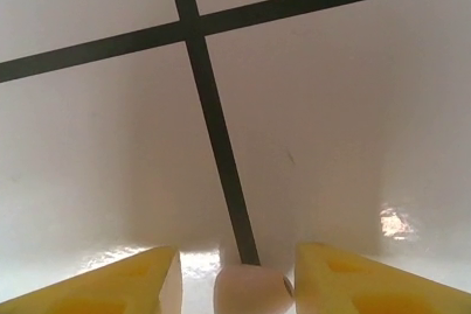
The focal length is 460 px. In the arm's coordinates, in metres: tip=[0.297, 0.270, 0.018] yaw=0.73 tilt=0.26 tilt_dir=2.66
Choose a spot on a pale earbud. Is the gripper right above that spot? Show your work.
Pale earbud: at (246, 301)
Going straight down, the gripper lands at: (240, 247)
Error right in the picture ≈ 0.002 m
Error up in the picture ≈ -0.007 m
Picture right, in the arm's axes = (cos(yaw), sin(yaw)) = (cos(0.73), sin(0.73)) = (0.745, 0.667)
Picture up, in the arm's axes = (-sin(yaw), cos(yaw)) = (-0.667, 0.745)
Move = error right * picture right + error up * picture up = 0.002 * (0.745, 0.667) + (-0.007) * (-0.667, 0.745) = (0.006, -0.004) m
Goal = tip + move = (0.297, 0.270) + (0.006, -0.004) = (0.303, 0.266) m
Distance to move = sqrt(0.006^2 + (-0.004)^2) = 0.007 m
Lined up (within 0.02 m)? 0.007 < 0.02, so yes
